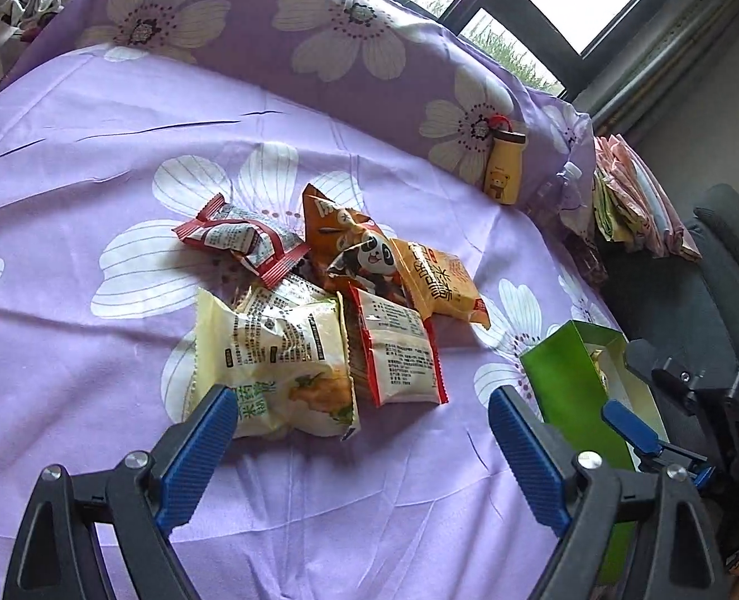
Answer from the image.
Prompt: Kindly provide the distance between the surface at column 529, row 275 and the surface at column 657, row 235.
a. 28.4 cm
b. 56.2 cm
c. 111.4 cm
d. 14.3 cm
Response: b. 56.2 cm

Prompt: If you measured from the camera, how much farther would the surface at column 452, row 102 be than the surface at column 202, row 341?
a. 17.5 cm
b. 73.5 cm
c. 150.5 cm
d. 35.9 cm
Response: d. 35.9 cm

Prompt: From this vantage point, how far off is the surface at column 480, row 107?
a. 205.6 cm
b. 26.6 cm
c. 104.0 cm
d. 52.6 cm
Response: d. 52.6 cm

